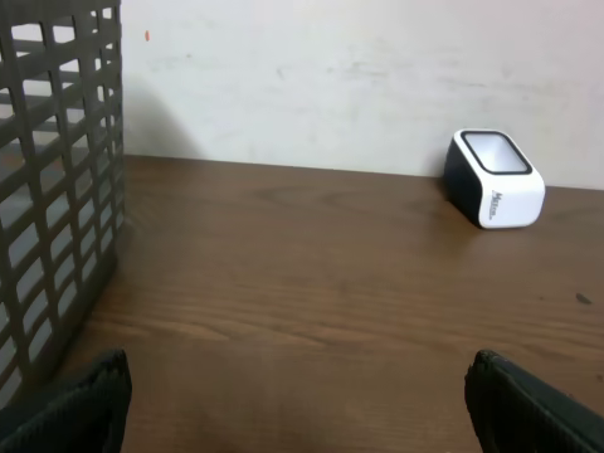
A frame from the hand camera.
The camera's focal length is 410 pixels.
**Please report the distance between the lens and point x=140, y=272.**
about 37.7 centimetres

**How much more depth does point x=180, y=217 have than point x=439, y=295?**
about 8.0 centimetres

**which of point x=72, y=359 and point x=307, y=132 does the camera see from farther away**
point x=307, y=132

**hey which is further back, point x=179, y=196 or point x=223, y=427**
point x=179, y=196

**how far point x=72, y=359 from point x=307, y=132**
about 42.0 centimetres

**Give an estimate of the distance between point x=223, y=427 and point x=179, y=196.**
about 31.9 centimetres

